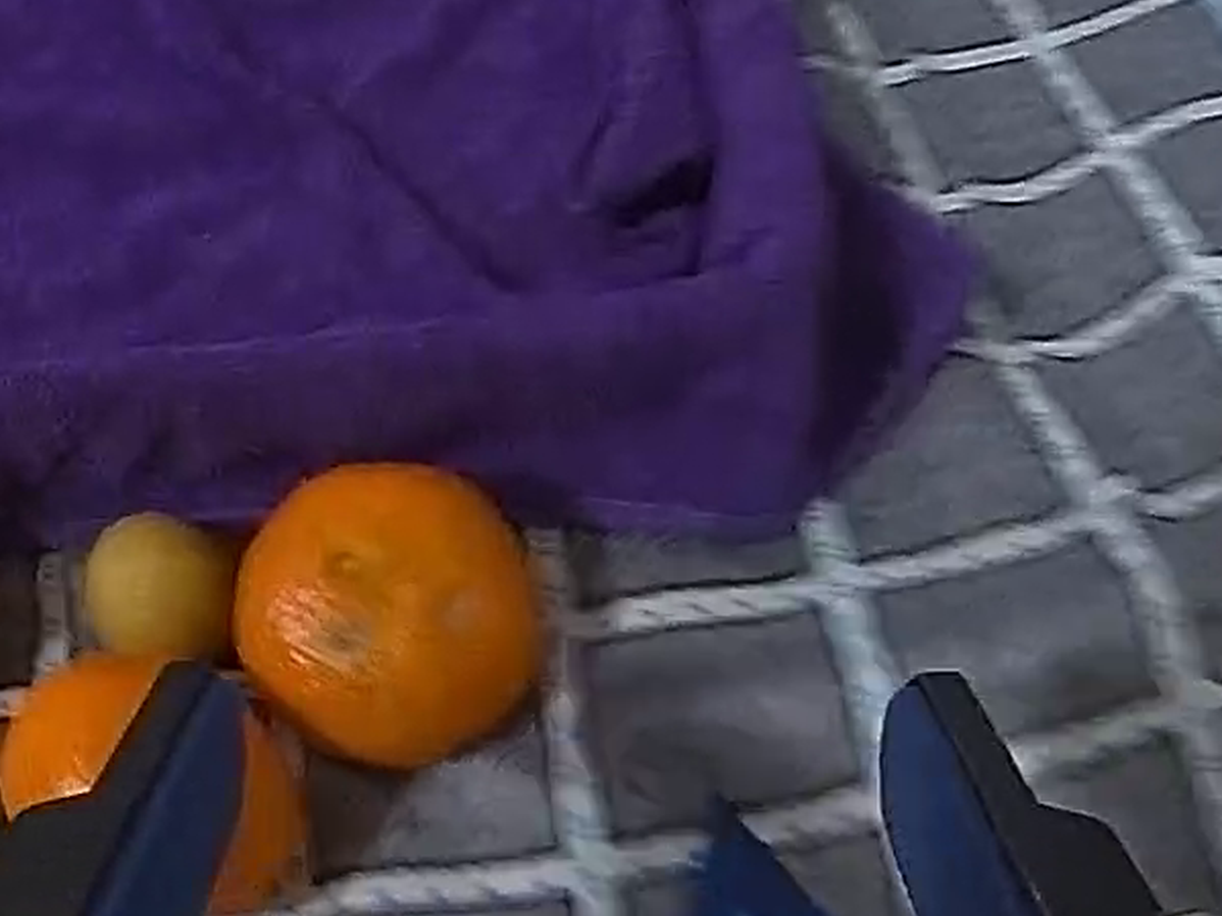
the orange at 392,635 est. width	0.041 m.
farther object (the purple towel at 188,156 | the yellow-green fruit at 154,580)	The purple towel.
